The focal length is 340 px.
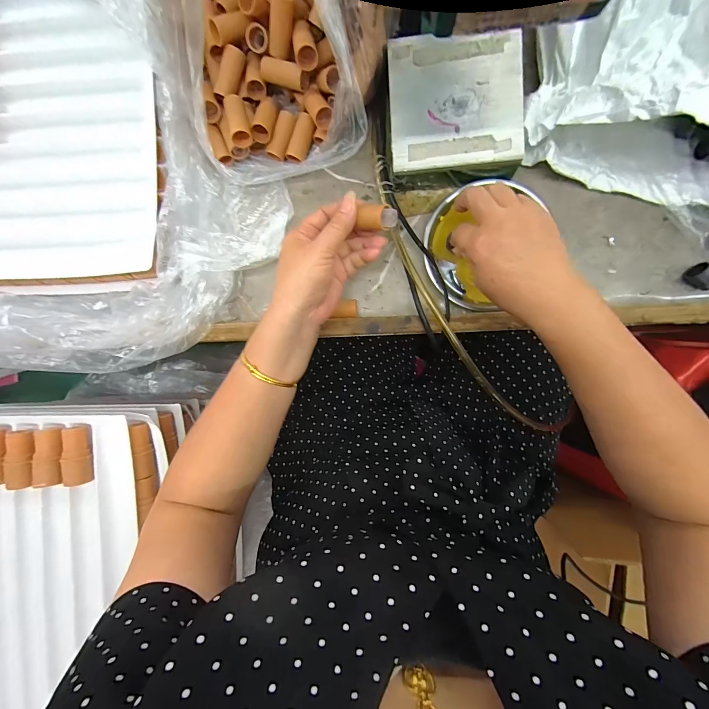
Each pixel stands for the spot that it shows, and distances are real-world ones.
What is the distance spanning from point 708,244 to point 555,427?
0.256m

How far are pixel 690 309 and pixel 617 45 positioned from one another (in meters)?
0.244

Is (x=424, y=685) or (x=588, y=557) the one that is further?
(x=588, y=557)

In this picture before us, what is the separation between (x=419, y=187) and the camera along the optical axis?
1.204 feet

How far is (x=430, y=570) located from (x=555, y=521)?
2.094ft

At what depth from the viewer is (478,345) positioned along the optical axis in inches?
19.68

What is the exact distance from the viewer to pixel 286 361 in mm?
298

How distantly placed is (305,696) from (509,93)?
0.461 metres

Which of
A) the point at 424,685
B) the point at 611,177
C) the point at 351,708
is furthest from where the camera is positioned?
the point at 611,177

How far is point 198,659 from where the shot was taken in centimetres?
14.9

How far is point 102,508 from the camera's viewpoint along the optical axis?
356mm

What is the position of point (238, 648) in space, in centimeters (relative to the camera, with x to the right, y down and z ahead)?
(-5.5, 13.8, 15.8)

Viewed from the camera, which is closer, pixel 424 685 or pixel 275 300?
pixel 424 685

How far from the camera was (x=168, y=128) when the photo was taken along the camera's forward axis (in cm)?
34.3

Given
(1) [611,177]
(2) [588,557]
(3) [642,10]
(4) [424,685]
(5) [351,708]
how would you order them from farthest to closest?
(2) [588,557]
(1) [611,177]
(3) [642,10]
(4) [424,685]
(5) [351,708]

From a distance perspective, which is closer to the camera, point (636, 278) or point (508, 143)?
point (508, 143)

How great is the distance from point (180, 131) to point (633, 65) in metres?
0.419

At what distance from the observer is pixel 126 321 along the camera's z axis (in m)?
0.349

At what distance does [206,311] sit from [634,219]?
0.457 meters

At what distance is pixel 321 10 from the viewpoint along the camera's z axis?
0.980 feet

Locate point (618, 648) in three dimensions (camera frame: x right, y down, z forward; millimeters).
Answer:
(120, 134, 154)

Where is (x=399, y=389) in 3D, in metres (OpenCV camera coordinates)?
(0.064, 0.050, 0.481)

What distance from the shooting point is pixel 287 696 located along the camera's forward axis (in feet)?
0.515
